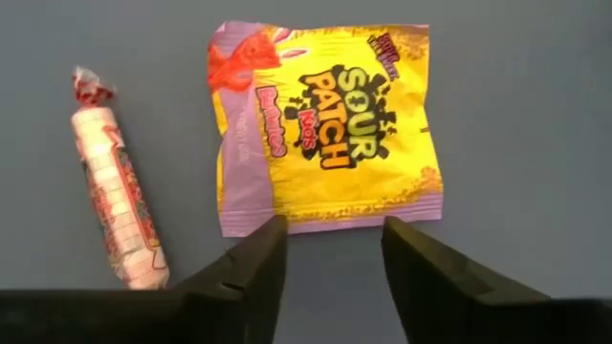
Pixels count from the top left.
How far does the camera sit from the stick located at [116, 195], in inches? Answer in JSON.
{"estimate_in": 3.9}
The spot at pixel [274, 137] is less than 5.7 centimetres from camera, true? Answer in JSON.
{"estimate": false}
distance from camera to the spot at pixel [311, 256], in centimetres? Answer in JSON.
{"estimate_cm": 11.3}
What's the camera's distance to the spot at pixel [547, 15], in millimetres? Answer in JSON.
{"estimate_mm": 131}
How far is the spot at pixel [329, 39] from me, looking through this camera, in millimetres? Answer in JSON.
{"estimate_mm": 109}
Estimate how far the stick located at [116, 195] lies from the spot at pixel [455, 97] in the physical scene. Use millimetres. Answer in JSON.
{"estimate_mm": 129}
